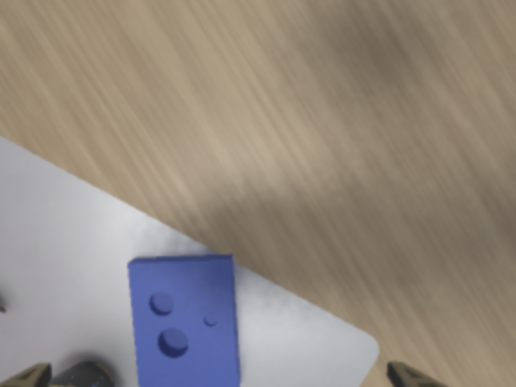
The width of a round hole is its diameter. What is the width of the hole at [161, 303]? ~1.7 centimeters
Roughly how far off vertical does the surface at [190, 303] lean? ~90°
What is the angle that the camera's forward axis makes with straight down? ~6°
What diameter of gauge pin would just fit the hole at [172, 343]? ~2.1 centimeters
